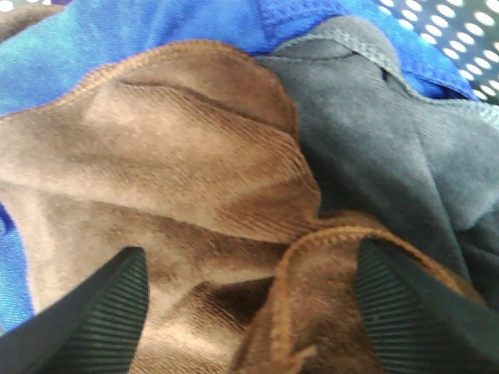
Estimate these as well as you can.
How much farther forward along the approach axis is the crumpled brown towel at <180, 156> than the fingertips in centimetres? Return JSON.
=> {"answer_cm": 2}
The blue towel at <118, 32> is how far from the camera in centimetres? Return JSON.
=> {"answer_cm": 18}
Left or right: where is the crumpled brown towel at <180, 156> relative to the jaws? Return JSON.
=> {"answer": "left"}
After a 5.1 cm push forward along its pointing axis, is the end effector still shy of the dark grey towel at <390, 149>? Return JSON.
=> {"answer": false}
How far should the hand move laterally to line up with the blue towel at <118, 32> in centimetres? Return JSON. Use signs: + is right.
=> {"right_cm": -6}
